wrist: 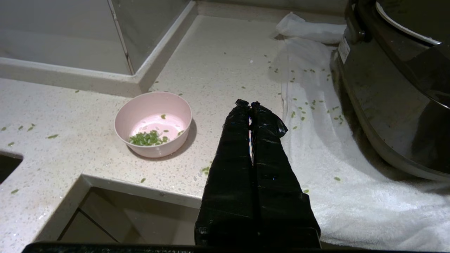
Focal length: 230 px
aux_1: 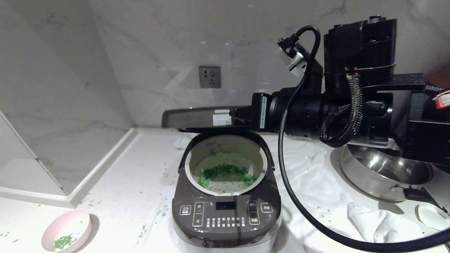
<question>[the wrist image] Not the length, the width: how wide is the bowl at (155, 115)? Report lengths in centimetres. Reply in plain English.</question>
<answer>A gripper closing on the bowl at (155, 115) needs an opening of about 11.8 centimetres.</answer>
